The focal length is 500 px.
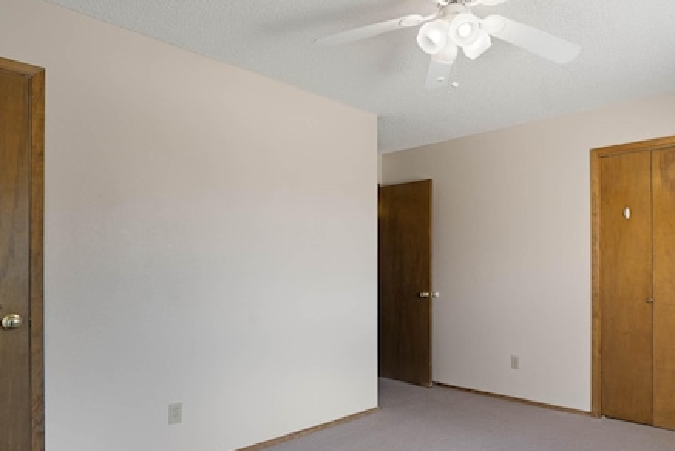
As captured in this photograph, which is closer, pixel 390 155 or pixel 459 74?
pixel 459 74

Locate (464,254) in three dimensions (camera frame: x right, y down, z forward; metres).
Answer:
(1.19, 0.27, 4.61)

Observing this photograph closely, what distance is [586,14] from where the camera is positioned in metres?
2.36

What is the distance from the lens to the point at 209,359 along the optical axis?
2.99 meters

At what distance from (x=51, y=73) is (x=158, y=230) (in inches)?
33.9

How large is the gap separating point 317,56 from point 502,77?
46.7 inches

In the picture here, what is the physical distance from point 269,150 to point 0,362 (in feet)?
5.95

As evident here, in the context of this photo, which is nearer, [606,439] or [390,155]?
[606,439]

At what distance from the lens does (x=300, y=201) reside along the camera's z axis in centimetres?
353

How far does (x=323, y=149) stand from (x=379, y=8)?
138 cm

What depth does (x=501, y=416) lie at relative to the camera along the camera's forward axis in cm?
368

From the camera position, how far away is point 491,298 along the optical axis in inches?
171

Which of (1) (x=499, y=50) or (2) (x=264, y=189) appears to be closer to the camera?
(1) (x=499, y=50)

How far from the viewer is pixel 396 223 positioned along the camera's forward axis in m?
5.23

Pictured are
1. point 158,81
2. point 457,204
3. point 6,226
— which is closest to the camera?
point 6,226

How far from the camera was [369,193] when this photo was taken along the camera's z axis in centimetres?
402

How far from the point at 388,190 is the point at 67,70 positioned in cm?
325

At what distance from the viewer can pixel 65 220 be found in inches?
101

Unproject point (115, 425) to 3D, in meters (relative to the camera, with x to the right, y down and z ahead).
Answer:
(-1.11, 1.01, 2.62)

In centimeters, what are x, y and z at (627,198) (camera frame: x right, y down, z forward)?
(215, -20, 353)

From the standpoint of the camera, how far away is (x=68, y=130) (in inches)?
103

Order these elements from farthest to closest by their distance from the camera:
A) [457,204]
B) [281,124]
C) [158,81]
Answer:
[457,204], [281,124], [158,81]

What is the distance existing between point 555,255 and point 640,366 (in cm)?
104
